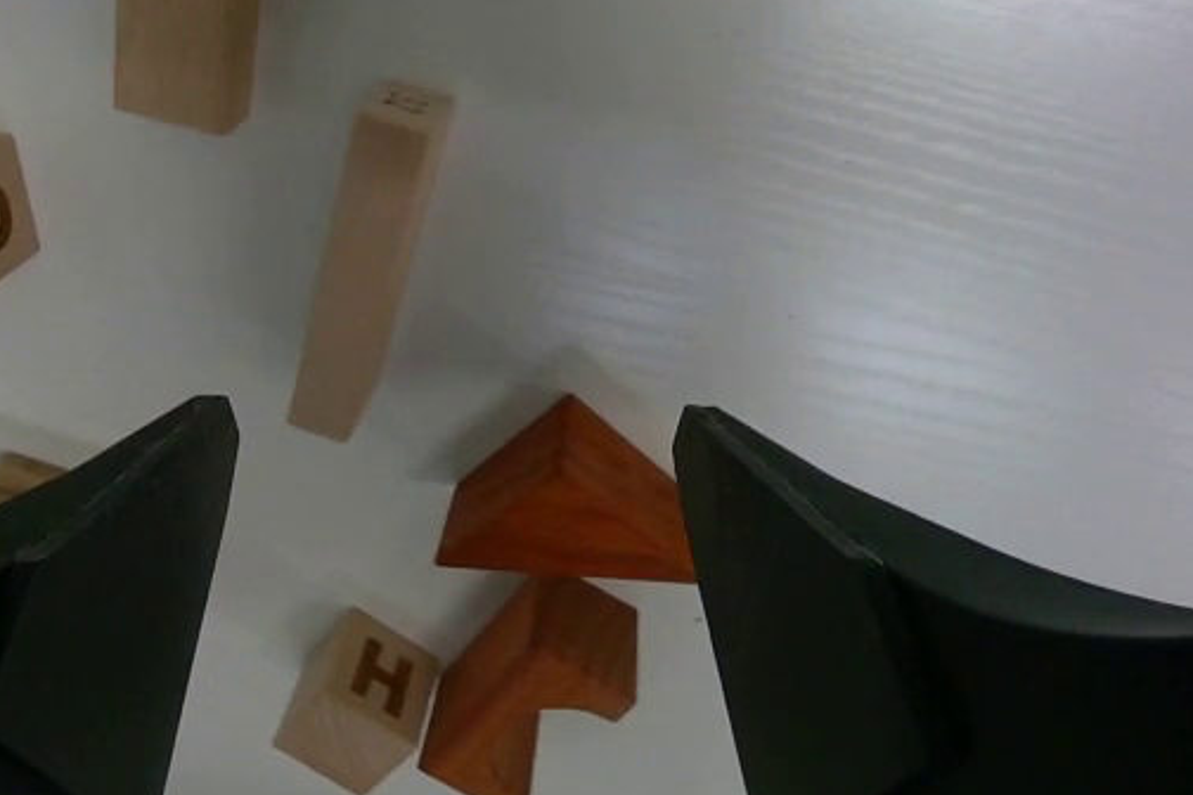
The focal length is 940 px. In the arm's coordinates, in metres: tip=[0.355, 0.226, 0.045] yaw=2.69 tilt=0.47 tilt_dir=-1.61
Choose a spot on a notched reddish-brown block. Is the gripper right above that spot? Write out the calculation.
Notched reddish-brown block: pixel (524, 692)
Spot straight below the gripper: (505, 266)
Gap right in the picture: about 0.010 m
Gap up in the picture: about -0.097 m
Picture right, in the arm's axes = (cos(yaw), sin(yaw)) = (cos(2.69), sin(2.69)) = (-0.900, 0.436)
Picture up, in the arm's axes = (-sin(yaw), cos(yaw)) = (-0.436, -0.900)
Move = gap right * picture right + gap up * picture up = 0.010 * (-0.900, 0.436) + (-0.097) * (-0.436, -0.900) = (0.033, 0.092) m
New position = tip + move = (0.355, 0.226) + (0.033, 0.092) = (0.388, 0.318) m
Distance to move = sqrt(0.033^2 + 0.092^2) = 0.098 m
Lined up (within 0.02 m)? 0.098 >= 0.02, so no
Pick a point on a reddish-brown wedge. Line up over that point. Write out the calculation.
Reddish-brown wedge: pixel (571, 495)
Spot straight below the gripper: (505, 266)
Gap right in the picture: about 0.019 m
Gap up in the picture: about -0.039 m
Picture right, in the arm's axes = (cos(yaw), sin(yaw)) = (cos(2.69), sin(2.69)) = (-0.900, 0.436)
Picture up, in the arm's axes = (-sin(yaw), cos(yaw)) = (-0.436, -0.900)
Move = gap right * picture right + gap up * picture up = 0.019 * (-0.900, 0.436) + (-0.039) * (-0.436, -0.900) = (0.000, 0.043) m
New position = tip + move = (0.355, 0.226) + (0.000, 0.043) = (0.355, 0.269) m
Distance to move = sqrt(0.000^2 + 0.043^2) = 0.043 m
Already lined up (within 0.02 m)? 0.043 >= 0.02, so no
